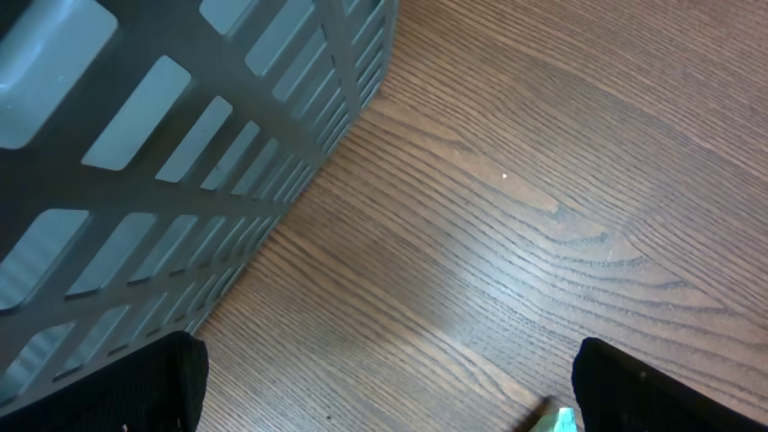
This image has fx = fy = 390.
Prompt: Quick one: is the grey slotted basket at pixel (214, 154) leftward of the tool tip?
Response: yes

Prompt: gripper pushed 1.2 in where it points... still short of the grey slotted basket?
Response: yes

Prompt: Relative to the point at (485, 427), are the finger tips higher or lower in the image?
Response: higher

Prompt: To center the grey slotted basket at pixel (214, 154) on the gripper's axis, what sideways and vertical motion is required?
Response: left 2.3 in, up 1.3 in

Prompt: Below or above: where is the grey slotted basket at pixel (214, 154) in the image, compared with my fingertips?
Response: above

